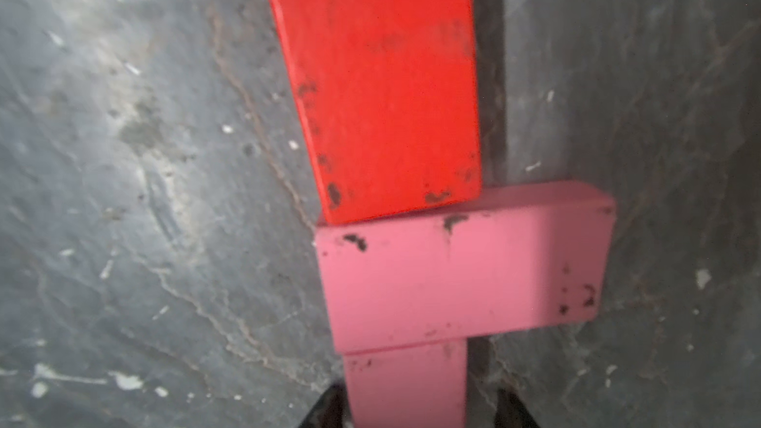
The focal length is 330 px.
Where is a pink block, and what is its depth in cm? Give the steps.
Location: (406, 385)
Opposite edges: (354, 424), (464, 424)
Size in the image = 464 − 354 = 110 px
True size ≈ 2.7 cm
Distance = focal length × true size / size in the image = 330 × 2.7 / 110 = 8.1 cm
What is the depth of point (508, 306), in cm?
7.0
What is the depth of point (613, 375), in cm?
11.0
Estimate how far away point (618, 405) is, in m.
0.116
